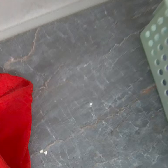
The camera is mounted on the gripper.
How much distance lies between pixel (119, 74) and pixel (50, 117), point to point? Give it in centimetres. 13.6 cm.
Could you figure out which of pixel (37, 148) and pixel (148, 46) is farther away? Pixel (148, 46).
distance from camera to pixel (18, 18)? Give it in centimetres. 28.6 cm.
which one closer to camera, pixel (50, 117) or pixel (44, 8)? Pixel (50, 117).
At what distance from the camera does pixel (119, 74) appear? Give it in centimetres. 28.8 cm.
What depth does the camera see pixel (44, 11) at? Give it in centimetres. 29.7 cm.
